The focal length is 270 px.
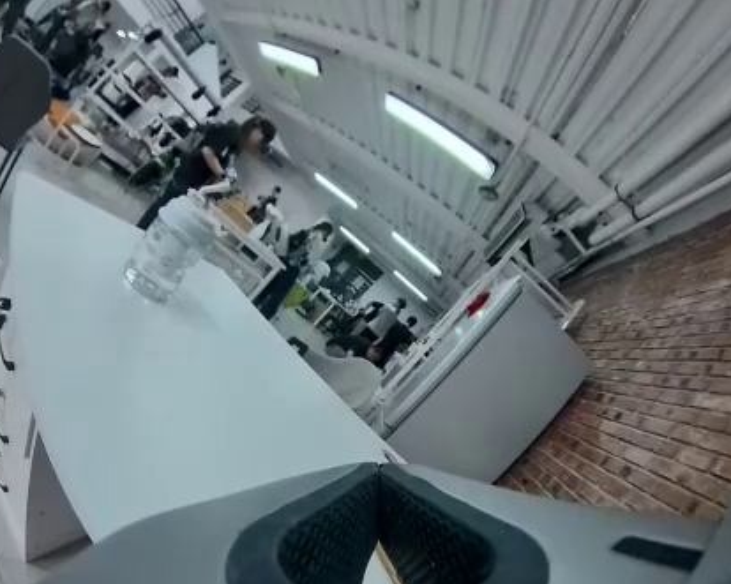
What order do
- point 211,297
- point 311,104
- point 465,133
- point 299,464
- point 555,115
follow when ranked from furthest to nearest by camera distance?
point 311,104 → point 465,133 → point 555,115 → point 211,297 → point 299,464

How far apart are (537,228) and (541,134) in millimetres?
842

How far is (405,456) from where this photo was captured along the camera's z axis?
3.184 feet

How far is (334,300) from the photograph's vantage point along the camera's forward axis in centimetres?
462.8

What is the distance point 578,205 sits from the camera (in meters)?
1.990

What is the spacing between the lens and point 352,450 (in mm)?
451

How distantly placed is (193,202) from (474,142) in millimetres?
2796

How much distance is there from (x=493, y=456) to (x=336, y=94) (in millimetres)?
4259

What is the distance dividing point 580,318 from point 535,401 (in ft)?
3.261

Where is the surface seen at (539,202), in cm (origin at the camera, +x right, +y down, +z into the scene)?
(170.2, -94.3, 236.0)

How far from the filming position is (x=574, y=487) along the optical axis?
2.015 ft

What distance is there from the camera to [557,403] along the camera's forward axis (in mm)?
942

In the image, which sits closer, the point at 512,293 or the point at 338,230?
the point at 512,293

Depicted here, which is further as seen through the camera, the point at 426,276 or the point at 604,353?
the point at 426,276

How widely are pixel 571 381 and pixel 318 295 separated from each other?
164.79 inches

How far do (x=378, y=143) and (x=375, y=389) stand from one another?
363.6cm

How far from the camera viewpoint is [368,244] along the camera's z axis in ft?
15.674

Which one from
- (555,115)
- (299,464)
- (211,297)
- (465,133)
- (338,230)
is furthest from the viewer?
(338,230)

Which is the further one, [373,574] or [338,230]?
[338,230]

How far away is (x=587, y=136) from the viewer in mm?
1491

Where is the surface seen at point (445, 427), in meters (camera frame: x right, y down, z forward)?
(0.333, 0.554, 0.979)

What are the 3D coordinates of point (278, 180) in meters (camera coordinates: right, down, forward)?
(-1.709, -2.222, 5.094)

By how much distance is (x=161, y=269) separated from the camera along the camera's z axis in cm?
35.0
